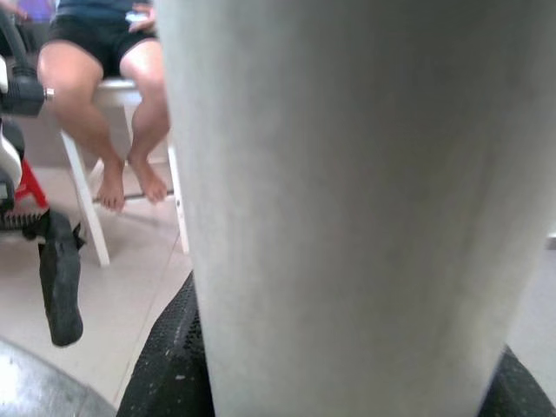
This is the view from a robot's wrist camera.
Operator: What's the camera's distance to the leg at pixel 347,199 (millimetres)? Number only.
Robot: 55
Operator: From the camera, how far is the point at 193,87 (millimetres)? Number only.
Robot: 57
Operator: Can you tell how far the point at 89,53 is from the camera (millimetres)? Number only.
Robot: 914
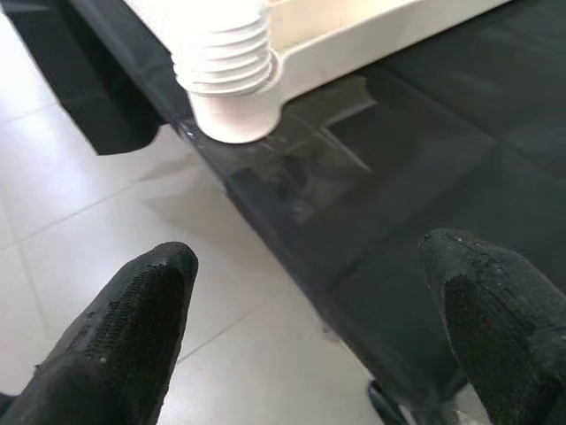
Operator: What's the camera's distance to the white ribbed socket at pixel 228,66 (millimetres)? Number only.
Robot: 217
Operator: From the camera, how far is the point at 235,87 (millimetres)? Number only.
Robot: 231
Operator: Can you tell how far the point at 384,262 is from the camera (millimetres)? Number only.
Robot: 223
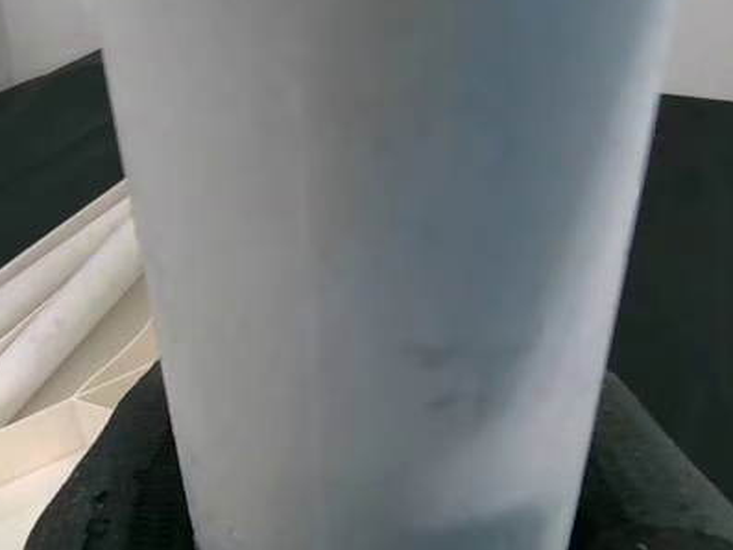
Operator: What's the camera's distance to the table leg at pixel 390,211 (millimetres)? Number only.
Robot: 52
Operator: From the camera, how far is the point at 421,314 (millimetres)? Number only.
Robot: 54
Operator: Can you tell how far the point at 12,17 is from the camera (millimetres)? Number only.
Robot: 904
